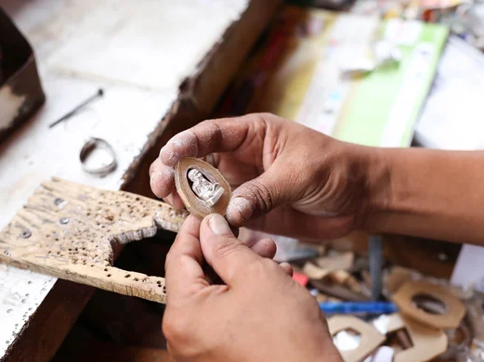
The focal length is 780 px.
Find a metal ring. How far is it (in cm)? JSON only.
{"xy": [90, 149], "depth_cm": 54.1}
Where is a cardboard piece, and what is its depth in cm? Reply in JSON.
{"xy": [424, 316], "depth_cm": 59.4}
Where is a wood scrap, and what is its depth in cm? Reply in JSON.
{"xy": [85, 236], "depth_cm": 47.0}
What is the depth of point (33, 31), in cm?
65.0
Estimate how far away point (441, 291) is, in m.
0.63
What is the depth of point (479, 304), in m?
0.63
